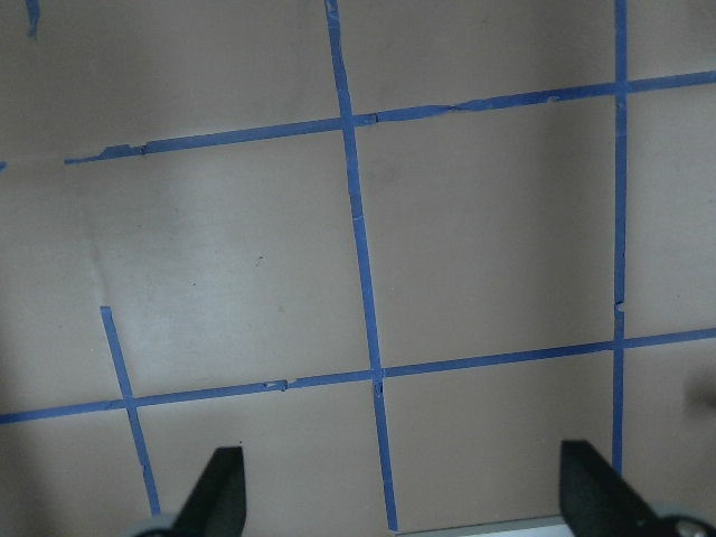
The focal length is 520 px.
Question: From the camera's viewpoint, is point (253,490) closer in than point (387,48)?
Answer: No.

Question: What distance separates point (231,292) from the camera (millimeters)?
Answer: 494 mm.

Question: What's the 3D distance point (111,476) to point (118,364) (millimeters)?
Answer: 131 mm.

